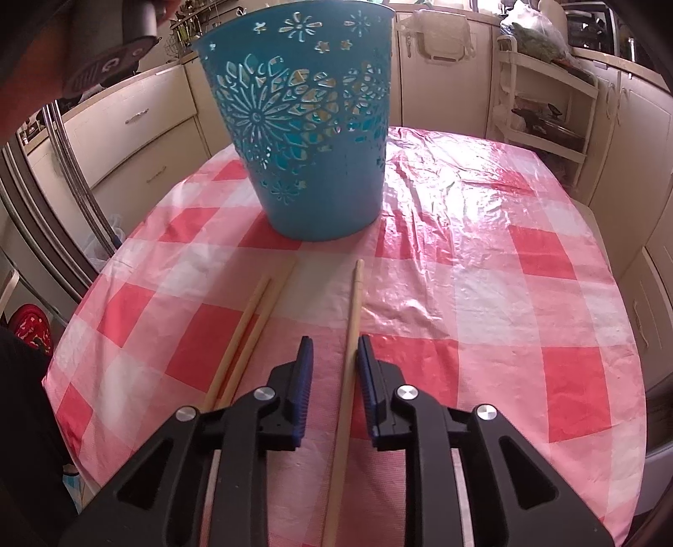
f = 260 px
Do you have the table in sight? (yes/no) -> yes
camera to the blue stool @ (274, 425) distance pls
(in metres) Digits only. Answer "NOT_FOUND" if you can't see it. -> NOT_FOUND
